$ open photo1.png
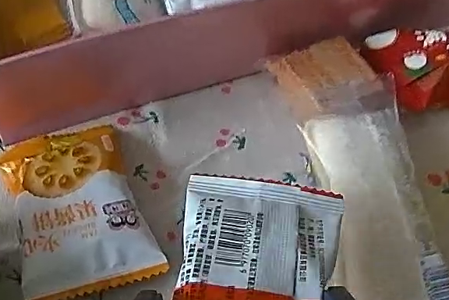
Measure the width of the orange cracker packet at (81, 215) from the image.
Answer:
1.7 in
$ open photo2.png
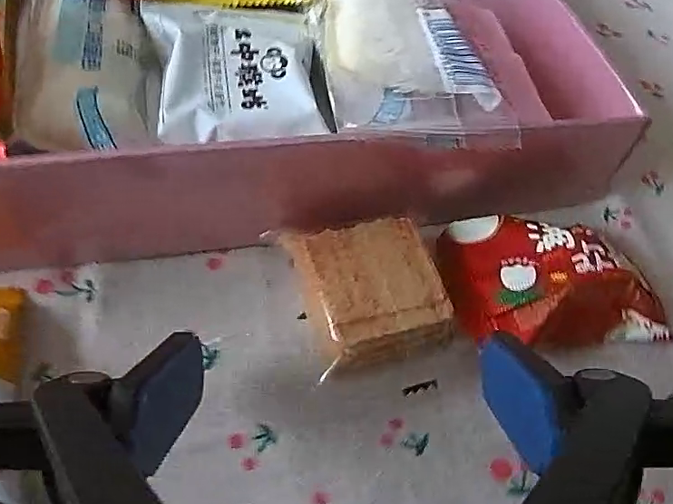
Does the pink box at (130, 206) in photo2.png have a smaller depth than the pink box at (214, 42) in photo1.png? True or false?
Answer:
true
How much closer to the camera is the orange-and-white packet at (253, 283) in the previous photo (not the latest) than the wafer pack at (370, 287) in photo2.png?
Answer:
0.9 in
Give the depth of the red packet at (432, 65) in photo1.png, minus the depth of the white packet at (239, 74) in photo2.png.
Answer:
1.4 in
